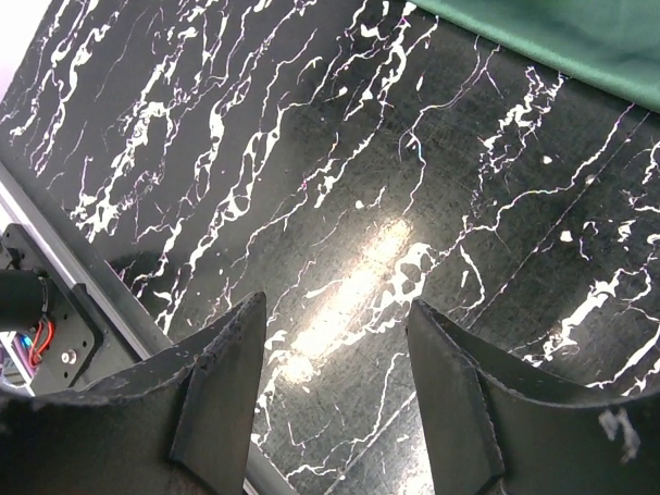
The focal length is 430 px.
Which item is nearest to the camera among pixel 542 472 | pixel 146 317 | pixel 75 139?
pixel 542 472

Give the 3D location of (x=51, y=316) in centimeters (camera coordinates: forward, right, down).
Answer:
(43.4, -28.4, 7.0)

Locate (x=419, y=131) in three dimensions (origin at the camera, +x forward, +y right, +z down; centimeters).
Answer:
(29.8, 6.2, -8.1)

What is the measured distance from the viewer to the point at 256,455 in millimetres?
329

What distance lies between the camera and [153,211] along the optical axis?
0.400 meters

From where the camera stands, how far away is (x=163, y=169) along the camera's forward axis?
400 millimetres

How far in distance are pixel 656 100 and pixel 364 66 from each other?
18.7cm

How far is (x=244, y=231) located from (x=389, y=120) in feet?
0.478

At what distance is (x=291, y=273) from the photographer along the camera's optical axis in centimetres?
33.0

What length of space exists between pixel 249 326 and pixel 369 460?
0.693 feet

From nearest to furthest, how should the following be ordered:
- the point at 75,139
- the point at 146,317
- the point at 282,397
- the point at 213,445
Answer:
the point at 213,445
the point at 282,397
the point at 146,317
the point at 75,139

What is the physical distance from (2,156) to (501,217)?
574 millimetres

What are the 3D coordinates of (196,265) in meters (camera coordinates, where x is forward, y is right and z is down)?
(0.372, -0.116, 0.016)

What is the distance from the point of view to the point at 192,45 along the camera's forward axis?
0.400m

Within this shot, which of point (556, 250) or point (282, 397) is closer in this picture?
point (556, 250)

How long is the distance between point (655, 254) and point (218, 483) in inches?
9.96

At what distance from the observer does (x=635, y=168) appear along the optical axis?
24.0 cm

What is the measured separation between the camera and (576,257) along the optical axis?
24.8cm

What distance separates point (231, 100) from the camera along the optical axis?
14.70 inches

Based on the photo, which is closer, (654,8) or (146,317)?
(654,8)

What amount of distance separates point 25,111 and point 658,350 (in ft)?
2.119

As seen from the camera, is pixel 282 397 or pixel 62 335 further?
pixel 62 335

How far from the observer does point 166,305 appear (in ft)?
1.255
